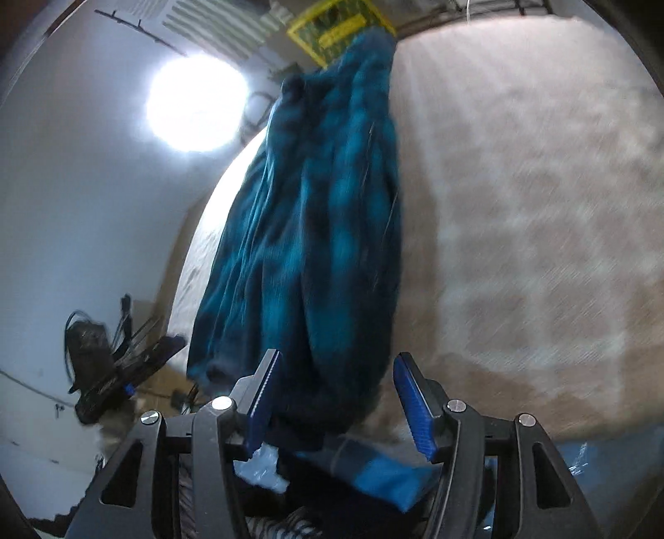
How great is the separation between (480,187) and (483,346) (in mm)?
112

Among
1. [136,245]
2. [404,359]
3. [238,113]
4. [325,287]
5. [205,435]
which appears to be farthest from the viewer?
[136,245]

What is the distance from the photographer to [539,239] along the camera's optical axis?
11.7cm

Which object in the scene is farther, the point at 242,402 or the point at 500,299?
the point at 500,299

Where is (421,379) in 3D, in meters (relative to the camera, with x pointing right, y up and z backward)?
(0.034, -0.036, -0.091)

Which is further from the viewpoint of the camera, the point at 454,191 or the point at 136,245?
the point at 136,245

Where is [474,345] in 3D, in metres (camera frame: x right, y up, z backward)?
(0.080, -0.034, -0.127)

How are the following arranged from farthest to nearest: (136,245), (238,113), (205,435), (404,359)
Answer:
(136,245) > (238,113) > (404,359) > (205,435)

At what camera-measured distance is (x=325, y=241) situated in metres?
0.164

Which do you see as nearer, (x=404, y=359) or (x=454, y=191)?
(x=404, y=359)

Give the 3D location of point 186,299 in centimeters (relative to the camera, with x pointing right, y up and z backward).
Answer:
(-32.1, -2.9, -49.1)

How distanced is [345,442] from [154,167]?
306.9cm

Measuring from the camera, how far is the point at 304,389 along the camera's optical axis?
15.2cm

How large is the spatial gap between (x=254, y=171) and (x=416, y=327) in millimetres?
320

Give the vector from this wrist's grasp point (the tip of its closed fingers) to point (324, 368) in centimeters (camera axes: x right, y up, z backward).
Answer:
(-0.7, -1.0, -1.1)

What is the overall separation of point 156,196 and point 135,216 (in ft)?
1.085

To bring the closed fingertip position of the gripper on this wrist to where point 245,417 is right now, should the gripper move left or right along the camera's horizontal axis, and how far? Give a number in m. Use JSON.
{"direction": "left", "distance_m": 0.029}

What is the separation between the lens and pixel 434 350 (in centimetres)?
14.2

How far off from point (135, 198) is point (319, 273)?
9.653ft

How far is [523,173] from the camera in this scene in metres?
0.134

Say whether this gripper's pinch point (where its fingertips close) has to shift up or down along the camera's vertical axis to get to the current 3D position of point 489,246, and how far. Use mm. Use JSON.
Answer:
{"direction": "up", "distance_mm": 61}

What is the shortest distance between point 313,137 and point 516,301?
245 mm

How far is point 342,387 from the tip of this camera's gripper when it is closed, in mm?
26

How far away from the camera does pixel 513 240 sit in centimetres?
13.0

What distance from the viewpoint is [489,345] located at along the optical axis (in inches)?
4.78

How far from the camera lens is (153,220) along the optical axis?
2200 millimetres

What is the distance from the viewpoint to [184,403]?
827mm
